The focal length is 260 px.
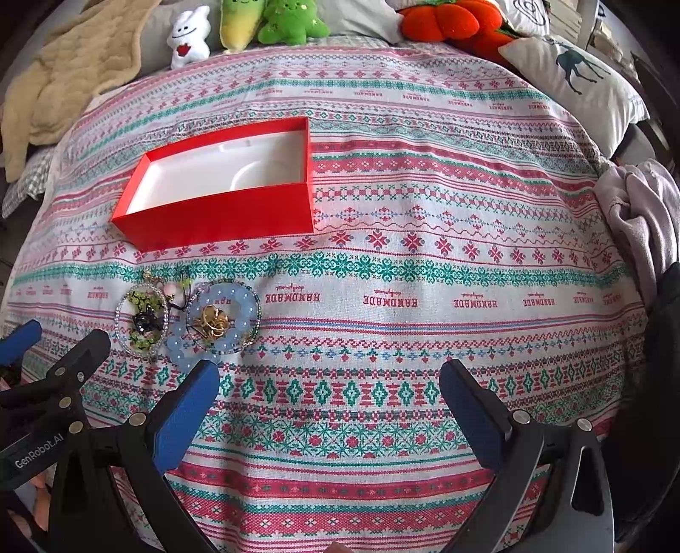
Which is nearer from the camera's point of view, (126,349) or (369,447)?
(369,447)

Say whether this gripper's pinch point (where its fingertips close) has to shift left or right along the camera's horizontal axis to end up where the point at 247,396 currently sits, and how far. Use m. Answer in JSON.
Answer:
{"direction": "left", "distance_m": 0.061}

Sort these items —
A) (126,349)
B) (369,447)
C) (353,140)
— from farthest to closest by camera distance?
(353,140) > (126,349) > (369,447)

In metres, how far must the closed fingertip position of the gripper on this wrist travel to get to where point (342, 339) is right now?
0.054

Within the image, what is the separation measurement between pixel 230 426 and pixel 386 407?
110 millimetres

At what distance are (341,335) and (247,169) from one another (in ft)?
0.531

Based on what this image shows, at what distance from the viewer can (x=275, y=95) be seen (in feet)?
0.974

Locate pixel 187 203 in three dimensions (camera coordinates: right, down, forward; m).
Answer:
(-0.110, -0.064, 0.169)

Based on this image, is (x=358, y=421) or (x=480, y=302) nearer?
(x=358, y=421)

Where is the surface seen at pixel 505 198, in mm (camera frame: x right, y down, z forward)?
(195, -101, 235)

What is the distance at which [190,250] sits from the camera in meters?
0.216

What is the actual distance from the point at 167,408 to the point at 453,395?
104mm

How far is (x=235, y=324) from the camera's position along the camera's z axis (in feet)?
0.617

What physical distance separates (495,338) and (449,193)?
146 millimetres

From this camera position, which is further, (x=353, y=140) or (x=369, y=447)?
(x=353, y=140)

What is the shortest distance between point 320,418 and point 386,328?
0.262ft

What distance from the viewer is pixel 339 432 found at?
14.6 cm

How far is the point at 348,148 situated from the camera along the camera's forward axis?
258 millimetres

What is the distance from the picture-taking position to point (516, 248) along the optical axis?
0.697 ft

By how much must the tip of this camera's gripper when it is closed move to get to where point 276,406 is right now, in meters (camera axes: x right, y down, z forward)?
(-0.039, 0.043, 0.030)

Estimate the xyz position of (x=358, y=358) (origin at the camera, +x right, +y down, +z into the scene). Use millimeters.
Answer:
(18, 50, 178)

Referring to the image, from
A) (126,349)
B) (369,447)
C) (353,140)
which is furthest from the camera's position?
(353,140)

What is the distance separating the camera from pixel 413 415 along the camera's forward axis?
0.153 meters

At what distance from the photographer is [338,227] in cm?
22.0

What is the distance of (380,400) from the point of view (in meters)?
0.159

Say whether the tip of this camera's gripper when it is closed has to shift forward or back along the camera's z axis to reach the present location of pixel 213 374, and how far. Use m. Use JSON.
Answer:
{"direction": "back", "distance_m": 0.032}

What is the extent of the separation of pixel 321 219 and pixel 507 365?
203 mm
